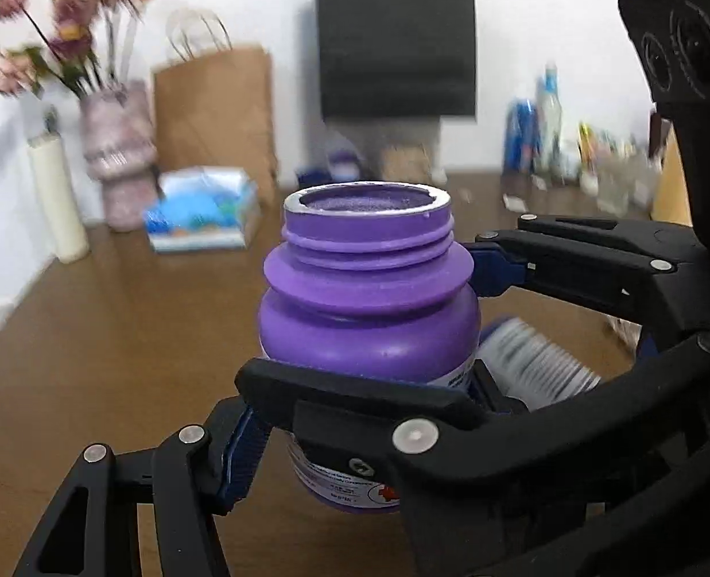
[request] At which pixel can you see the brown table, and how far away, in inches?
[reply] <103, 345>, 10.6 inches
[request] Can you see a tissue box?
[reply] Yes.
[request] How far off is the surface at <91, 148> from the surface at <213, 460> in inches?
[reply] 22.1 inches.
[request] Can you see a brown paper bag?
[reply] Yes.
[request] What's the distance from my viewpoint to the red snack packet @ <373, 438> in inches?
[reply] Red snack packet not found.
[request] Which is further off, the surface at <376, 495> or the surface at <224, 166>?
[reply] The surface at <224, 166>.
